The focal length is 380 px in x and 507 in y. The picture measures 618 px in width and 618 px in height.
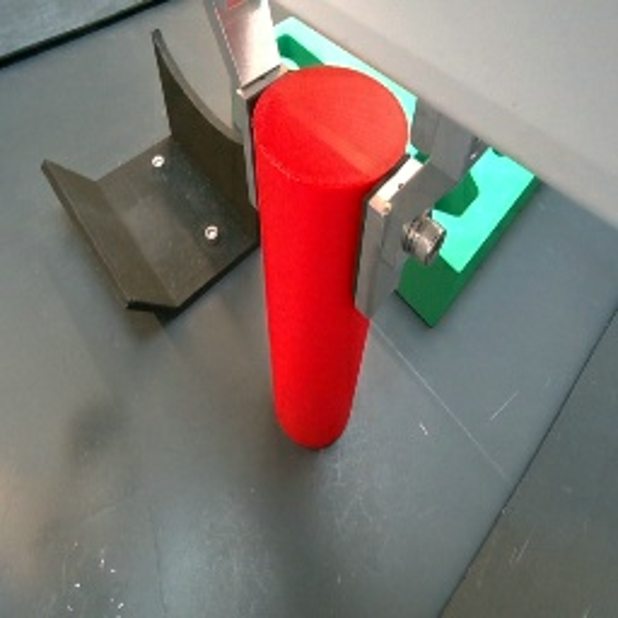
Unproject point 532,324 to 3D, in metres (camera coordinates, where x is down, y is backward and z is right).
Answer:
(0.009, -0.275, 0.169)

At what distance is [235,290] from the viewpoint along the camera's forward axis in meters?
0.270

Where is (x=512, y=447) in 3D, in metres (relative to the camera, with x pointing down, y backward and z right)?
(0.066, -0.235, 0.133)

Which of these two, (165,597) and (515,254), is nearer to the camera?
(165,597)

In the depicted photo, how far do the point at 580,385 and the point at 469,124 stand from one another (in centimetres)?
23.9

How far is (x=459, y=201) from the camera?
0.282 meters

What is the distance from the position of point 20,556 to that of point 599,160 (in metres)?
0.261

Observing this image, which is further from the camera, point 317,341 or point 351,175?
point 317,341

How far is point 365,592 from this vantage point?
19.7 centimetres

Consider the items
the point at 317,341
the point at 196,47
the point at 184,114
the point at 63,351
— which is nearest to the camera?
the point at 317,341

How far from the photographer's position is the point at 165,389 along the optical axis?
23.6 centimetres

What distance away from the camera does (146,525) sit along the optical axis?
0.204 metres

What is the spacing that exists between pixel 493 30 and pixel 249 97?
0.098 m

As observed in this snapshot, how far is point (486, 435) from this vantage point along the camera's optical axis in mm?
237

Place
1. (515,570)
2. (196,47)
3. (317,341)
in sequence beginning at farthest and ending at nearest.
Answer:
(196,47) > (515,570) > (317,341)

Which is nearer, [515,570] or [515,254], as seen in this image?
[515,570]

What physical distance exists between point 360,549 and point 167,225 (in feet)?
0.698

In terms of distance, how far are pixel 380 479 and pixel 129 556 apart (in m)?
0.141

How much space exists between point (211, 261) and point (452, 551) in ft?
0.676

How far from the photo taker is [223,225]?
286 mm

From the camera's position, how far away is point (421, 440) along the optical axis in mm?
233

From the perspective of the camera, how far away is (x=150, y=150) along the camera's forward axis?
0.316 metres

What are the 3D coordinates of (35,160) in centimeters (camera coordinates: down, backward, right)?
(-9.3, -31.2, -22.3)
